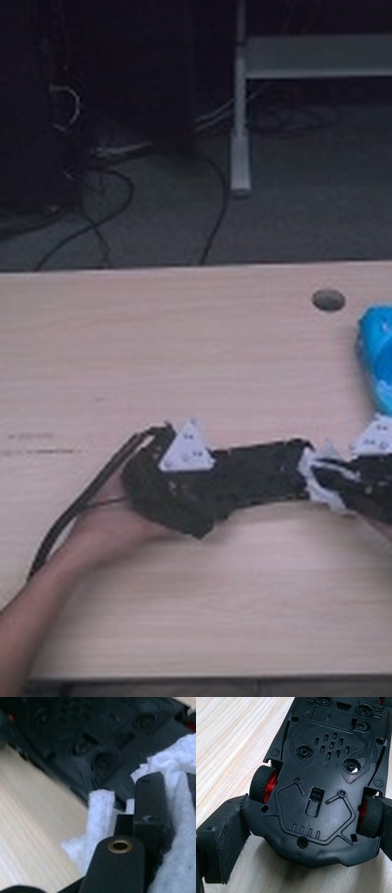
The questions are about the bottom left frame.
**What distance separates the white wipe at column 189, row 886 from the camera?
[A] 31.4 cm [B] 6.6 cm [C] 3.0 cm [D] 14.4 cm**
[B]

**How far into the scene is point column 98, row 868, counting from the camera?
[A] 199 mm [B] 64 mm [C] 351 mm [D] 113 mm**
[B]

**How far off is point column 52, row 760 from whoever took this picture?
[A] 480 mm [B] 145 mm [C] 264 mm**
[B]

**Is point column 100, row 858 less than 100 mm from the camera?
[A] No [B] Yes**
[B]

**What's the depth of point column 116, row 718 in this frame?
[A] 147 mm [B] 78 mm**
[A]

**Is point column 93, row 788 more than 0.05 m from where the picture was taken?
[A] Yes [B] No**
[A]

